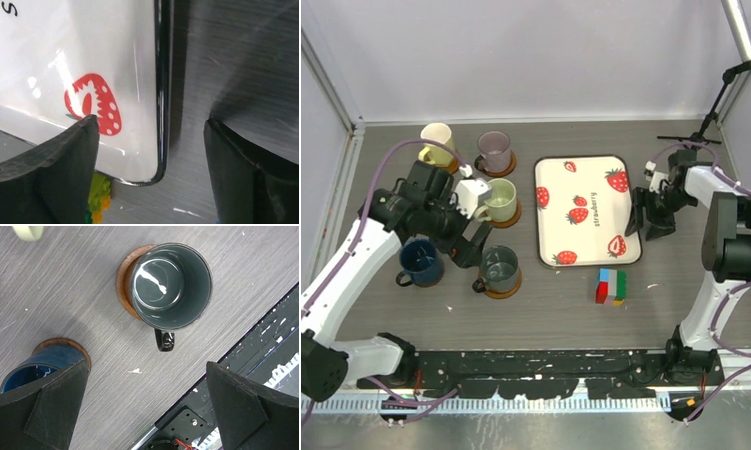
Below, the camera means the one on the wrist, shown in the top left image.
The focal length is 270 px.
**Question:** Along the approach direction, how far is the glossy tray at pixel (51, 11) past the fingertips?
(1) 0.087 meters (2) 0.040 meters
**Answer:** 2

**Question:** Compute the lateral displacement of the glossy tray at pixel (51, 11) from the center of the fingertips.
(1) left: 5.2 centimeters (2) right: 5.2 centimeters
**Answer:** 1

